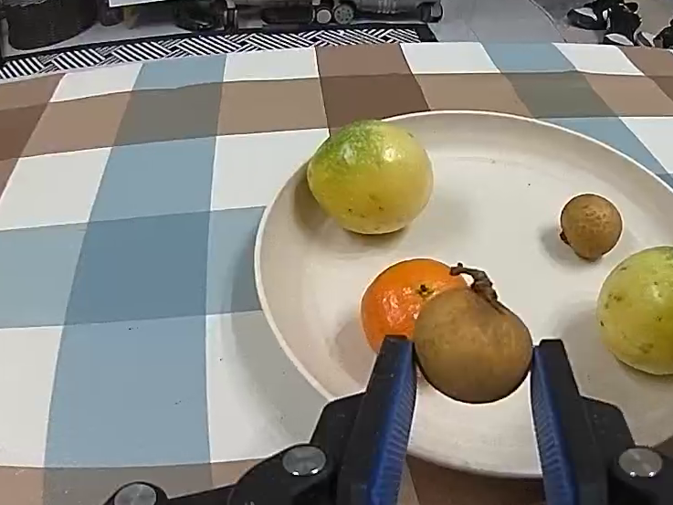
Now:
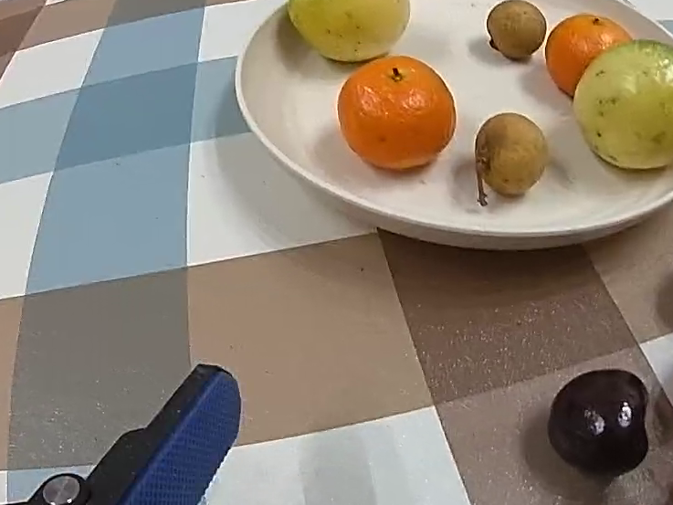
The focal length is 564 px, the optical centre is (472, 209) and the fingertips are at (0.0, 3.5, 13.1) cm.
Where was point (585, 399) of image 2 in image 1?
out of view
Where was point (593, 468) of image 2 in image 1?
out of view
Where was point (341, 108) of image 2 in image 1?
[364, 314]
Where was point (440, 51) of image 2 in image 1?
[460, 216]
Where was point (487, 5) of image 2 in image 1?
[510, 167]
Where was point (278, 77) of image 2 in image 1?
[296, 249]
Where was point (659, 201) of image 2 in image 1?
out of view
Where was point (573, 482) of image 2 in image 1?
out of view
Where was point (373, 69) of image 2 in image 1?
[399, 275]
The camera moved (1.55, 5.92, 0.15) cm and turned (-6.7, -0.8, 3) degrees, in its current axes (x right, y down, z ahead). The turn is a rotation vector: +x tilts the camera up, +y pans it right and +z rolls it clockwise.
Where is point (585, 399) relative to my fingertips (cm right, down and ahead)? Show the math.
Same point in image 1: out of view, so can't triangulate
Estimated depth ≈ 15.3 cm
Right of the camera ≈ 3.2 cm
Down from the camera ≈ 5.5 cm
Offset = (right, down, depth) - fingertips = (3.2, 5.5, 15.3) - (0.0, 3.5, 13.1) = (3.2, 2.0, 2.2) cm
Would the fingertips close on that exact spot? no
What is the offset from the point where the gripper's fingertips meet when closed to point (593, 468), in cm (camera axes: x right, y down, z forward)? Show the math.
Same point in image 1: out of view, so can't triangulate
Estimated depth ≈ 14.9 cm
Right of the camera ≈ 3.5 cm
Down from the camera ≈ 7.6 cm
Offset = (right, down, depth) - fingertips = (3.5, 7.6, 14.9) - (0.0, 3.5, 13.1) = (3.5, 4.1, 1.8) cm
Would the fingertips close on that exact spot? no
